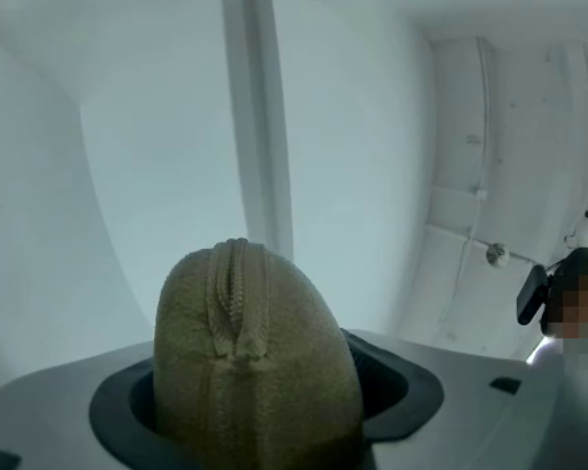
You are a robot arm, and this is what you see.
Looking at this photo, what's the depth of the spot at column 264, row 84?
About 28.7 inches.
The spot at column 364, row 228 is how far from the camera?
I'd estimate 49.2 inches.
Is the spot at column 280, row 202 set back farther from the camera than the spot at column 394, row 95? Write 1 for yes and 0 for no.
0
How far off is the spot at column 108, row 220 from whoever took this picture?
Maybe 23.0 inches.
